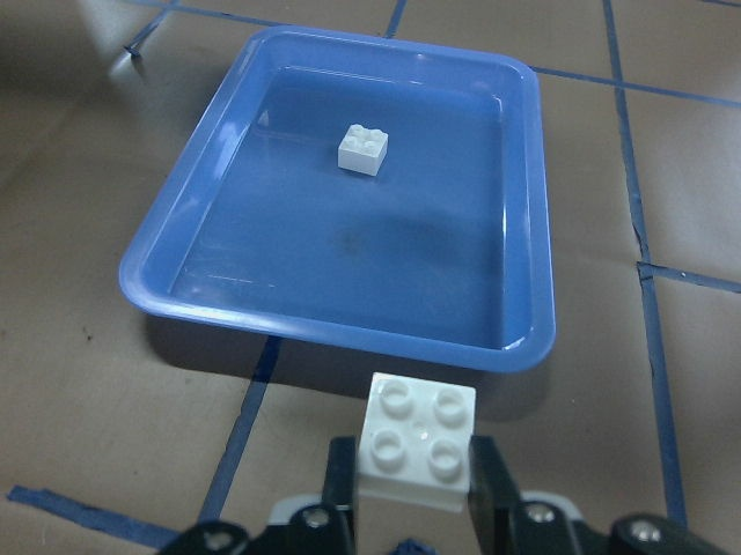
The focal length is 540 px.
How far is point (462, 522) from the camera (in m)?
0.276
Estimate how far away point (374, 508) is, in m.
0.278
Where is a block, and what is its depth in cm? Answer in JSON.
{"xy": [418, 427], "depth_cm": 15.5}
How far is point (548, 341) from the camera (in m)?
0.307
